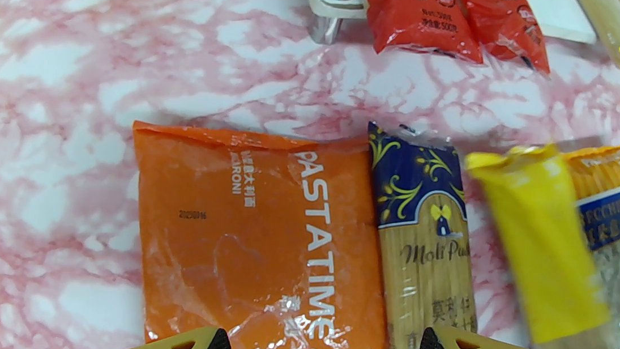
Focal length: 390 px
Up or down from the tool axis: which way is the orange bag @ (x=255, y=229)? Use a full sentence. In the gripper's own frame, the vertical direction toward the orange bag @ (x=255, y=229) is down.
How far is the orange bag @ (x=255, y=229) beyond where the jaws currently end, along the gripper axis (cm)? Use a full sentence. For the fingertips to be even with the orange bag @ (x=255, y=229), the arm must advance 11.1 centimetres.
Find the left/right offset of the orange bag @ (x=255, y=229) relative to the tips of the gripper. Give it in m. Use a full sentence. The arm's lateral step to align the jaws with the orange bag @ (x=255, y=229) is 0.028 metres to the left.
